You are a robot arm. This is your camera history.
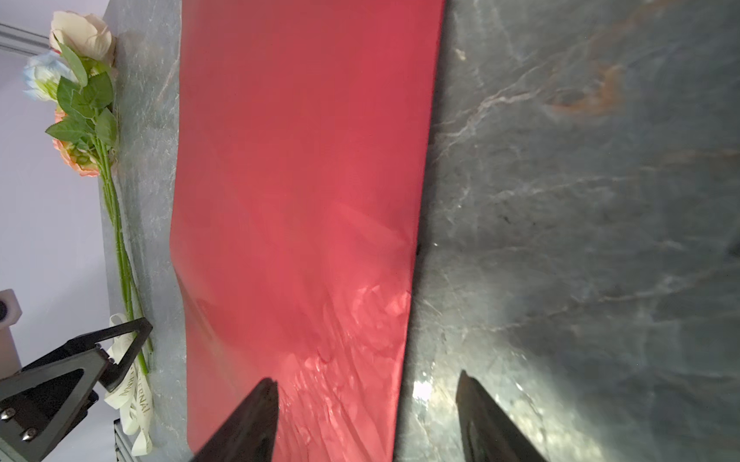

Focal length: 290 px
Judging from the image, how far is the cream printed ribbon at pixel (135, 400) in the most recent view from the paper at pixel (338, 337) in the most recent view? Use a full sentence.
The vector from the cream printed ribbon at pixel (135, 400) in the most recent view to the paper at pixel (338, 337) in the most recent view has a length of 477 mm.

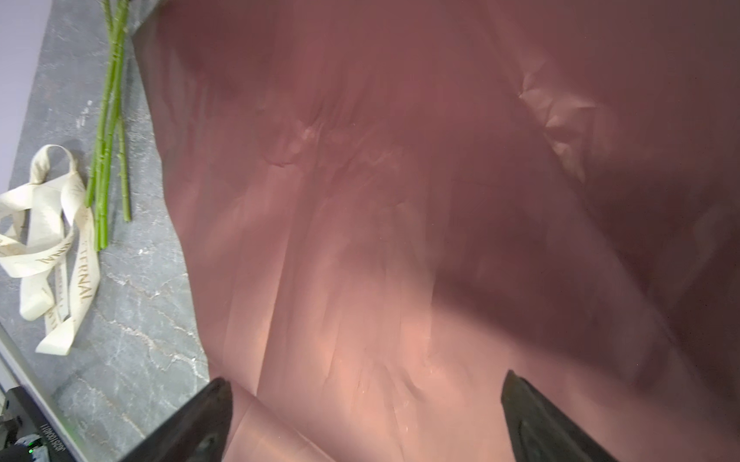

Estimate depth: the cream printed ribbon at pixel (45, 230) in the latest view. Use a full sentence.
From the look of it, the cream printed ribbon at pixel (45, 230) in the latest view is 308 mm from the camera.

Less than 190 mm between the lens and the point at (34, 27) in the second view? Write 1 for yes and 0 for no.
0

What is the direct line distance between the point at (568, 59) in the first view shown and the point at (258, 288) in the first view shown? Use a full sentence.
In the real scene, the point at (568, 59) in the first view shown and the point at (258, 288) in the first view shown are separated by 202 mm, point to point.

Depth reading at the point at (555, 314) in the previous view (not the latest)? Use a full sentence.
In camera coordinates, the point at (555, 314) in the previous view (not the latest) has a depth of 99 mm.

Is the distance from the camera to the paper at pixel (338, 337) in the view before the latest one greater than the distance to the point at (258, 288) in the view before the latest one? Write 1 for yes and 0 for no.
0

